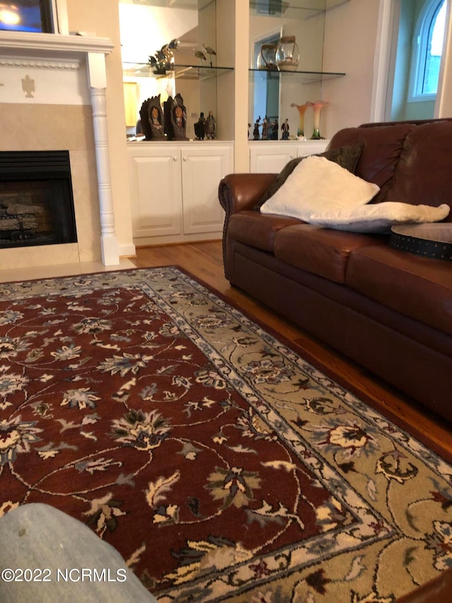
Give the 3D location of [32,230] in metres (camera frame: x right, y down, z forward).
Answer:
(-1.48, -0.55, 3.73)

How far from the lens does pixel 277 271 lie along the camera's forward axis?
2.46 metres

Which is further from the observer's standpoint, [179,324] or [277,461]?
[179,324]

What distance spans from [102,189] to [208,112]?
5.60 ft

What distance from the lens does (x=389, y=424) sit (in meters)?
1.55

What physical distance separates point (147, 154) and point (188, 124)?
2.77ft

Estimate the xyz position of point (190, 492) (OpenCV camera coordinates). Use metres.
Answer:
(-0.09, 0.49, 1.26)

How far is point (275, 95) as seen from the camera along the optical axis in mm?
4910

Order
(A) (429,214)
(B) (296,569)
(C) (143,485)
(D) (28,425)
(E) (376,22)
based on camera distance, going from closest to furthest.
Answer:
(B) (296,569), (C) (143,485), (D) (28,425), (A) (429,214), (E) (376,22)

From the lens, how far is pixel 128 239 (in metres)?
3.98

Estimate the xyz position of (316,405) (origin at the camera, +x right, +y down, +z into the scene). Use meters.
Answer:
(0.31, 0.36, 1.67)

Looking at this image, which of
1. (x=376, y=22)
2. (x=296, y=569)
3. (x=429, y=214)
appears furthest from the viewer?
(x=376, y=22)

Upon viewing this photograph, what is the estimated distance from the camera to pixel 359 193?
244 cm

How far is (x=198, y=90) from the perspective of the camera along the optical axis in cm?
466

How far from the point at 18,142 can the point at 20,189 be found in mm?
378

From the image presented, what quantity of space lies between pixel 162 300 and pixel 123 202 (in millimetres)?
1400

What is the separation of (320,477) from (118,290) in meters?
2.02

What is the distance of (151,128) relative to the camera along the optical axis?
167 inches

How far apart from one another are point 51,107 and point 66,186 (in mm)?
553

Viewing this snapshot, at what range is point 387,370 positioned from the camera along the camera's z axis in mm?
1743

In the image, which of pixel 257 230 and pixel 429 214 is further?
pixel 257 230

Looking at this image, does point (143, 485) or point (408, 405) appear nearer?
point (143, 485)

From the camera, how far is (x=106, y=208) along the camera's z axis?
11.9 ft
